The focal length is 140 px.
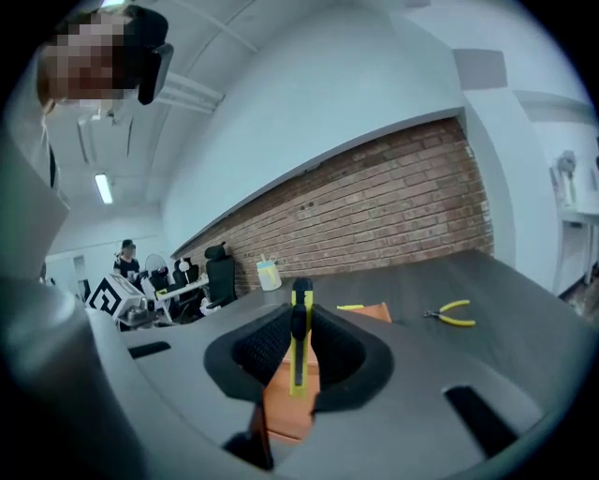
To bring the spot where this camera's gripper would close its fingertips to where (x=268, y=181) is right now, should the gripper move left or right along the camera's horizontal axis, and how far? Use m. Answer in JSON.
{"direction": "left", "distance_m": 0.217}

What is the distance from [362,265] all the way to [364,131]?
2.499 feet

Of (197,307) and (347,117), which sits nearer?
(347,117)

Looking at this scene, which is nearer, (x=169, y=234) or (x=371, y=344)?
(x=371, y=344)

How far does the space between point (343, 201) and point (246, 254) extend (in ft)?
3.490

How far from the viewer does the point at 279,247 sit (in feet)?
3.772

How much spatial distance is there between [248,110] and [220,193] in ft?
2.687

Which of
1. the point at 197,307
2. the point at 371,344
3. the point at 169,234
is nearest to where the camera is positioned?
the point at 371,344

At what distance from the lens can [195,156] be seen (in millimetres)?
1525

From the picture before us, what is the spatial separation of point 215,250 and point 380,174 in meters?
1.615

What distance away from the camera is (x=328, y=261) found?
944 millimetres

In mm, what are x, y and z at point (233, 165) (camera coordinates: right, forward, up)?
(-591, 1115, 627)

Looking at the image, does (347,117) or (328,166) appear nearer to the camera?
(347,117)

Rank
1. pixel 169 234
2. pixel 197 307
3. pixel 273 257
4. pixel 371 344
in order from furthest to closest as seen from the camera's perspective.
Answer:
pixel 169 234 → pixel 197 307 → pixel 273 257 → pixel 371 344

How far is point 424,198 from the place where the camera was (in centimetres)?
60.5

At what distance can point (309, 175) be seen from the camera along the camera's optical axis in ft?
3.042

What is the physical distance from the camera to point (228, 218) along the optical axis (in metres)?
1.464

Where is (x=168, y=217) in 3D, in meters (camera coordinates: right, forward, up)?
(-2.970, 2.516, 0.409)

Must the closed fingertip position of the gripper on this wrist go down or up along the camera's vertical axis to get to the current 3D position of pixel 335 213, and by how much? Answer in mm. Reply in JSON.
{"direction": "up", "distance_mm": 198}

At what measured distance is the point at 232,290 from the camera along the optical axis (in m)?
1.278

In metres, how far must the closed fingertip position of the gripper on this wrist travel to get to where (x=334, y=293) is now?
0.488

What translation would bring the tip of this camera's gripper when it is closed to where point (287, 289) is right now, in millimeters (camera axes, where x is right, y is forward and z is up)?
(-59, 628, -234)

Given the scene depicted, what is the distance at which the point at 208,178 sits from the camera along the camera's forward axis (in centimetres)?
136.9

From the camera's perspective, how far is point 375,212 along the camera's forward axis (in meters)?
0.755

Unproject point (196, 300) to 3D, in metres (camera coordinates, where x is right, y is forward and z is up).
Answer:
(-1.187, 1.321, -0.735)

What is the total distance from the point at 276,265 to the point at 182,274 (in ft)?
4.827

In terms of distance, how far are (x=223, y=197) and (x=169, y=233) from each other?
265.6 cm
